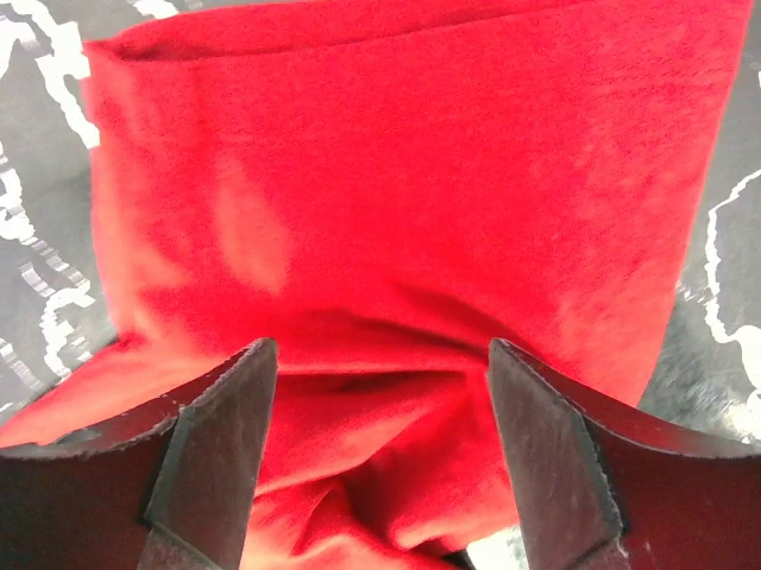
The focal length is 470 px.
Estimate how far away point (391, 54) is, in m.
0.133
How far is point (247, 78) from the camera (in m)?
0.138
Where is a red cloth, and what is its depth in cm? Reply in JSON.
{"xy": [384, 184], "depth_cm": 14.8}
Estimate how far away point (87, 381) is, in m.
0.183
